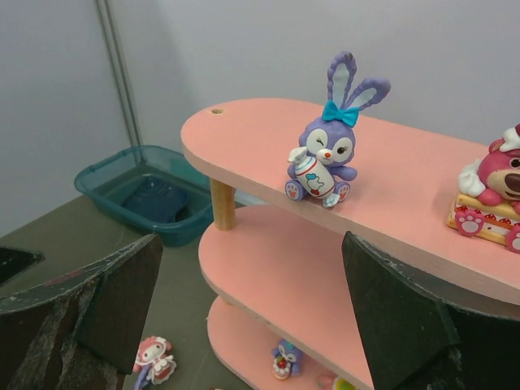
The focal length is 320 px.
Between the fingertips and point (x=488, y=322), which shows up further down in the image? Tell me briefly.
In the image, point (x=488, y=322) appears further down.
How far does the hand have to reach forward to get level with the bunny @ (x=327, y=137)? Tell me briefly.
7.4 centimetres along the approach axis.
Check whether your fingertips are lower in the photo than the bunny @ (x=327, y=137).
Yes.
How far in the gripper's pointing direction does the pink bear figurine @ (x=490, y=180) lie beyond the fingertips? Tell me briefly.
Still 4.0 centimetres.
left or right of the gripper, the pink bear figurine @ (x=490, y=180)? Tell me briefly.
Right!
